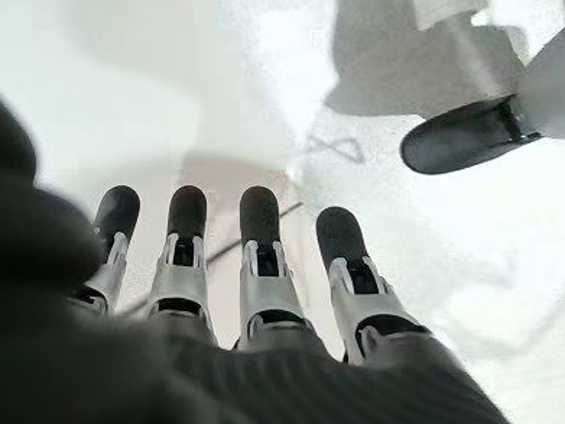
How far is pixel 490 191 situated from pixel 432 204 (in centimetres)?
5.8

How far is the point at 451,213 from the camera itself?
55.5 cm

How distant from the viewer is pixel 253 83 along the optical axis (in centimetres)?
60.2

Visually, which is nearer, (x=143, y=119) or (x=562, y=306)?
(x=143, y=119)

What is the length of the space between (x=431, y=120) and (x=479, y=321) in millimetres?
234

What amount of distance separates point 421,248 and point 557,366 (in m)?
0.178

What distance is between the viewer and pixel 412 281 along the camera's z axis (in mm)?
565

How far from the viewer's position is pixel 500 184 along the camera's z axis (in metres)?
0.544

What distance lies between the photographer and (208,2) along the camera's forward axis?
2.004ft

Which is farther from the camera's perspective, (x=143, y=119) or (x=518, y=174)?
(x=518, y=174)

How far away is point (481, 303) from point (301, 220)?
0.777 feet

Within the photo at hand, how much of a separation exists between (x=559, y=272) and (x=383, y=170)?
0.205 m

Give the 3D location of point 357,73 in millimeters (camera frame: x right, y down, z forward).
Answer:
(92, -176, 573)

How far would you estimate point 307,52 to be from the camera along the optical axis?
1.919 feet

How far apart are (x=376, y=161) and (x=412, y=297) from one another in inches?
6.65

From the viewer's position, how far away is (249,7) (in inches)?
23.58

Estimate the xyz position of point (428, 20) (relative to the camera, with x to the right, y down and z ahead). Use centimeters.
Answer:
(16.8, -22.6, 55.1)

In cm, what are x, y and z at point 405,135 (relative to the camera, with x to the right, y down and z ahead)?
(14.4, -9.4, 56.4)

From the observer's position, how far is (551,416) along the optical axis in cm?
54.5

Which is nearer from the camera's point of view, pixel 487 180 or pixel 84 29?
pixel 84 29

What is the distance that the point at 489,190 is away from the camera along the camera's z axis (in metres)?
0.547
